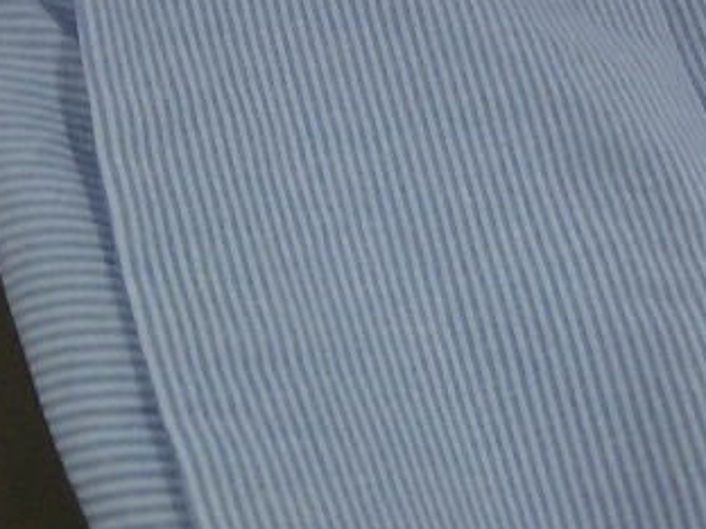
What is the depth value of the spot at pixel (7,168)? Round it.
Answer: 18 centimetres
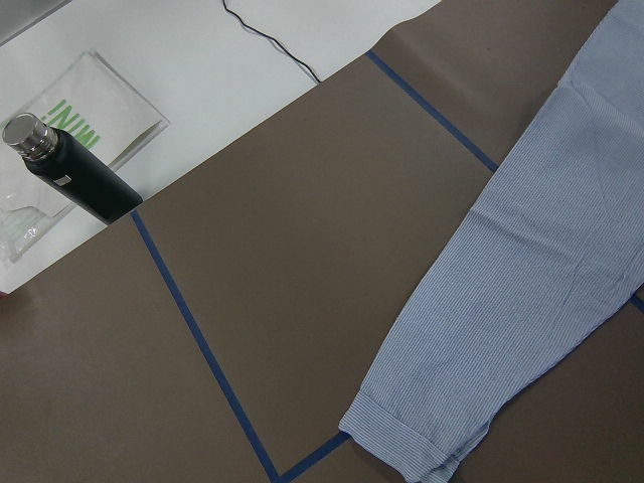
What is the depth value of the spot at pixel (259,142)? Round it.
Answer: 65 centimetres
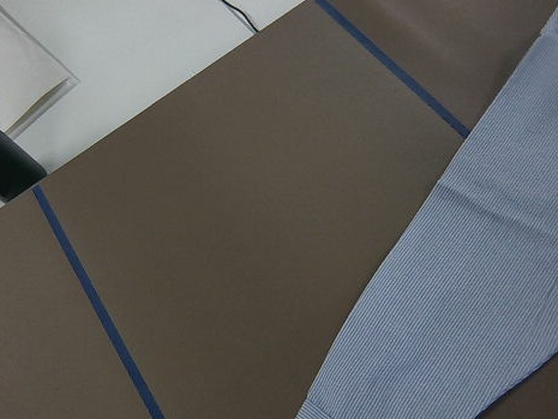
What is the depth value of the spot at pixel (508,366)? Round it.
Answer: 47 centimetres
